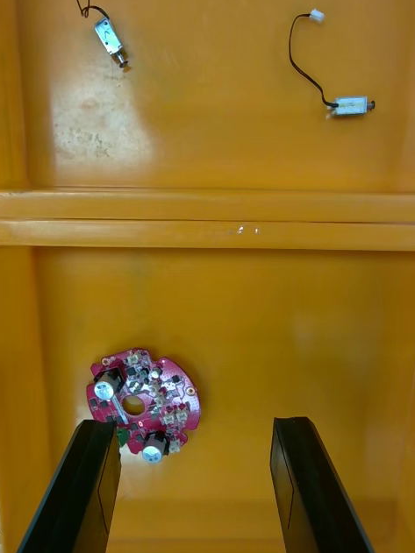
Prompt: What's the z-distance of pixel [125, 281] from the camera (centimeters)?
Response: 26.1

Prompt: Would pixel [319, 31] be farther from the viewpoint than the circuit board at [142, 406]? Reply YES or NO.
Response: NO

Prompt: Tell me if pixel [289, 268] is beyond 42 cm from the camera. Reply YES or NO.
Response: NO

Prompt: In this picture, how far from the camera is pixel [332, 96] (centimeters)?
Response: 23.7

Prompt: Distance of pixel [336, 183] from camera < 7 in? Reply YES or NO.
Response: NO

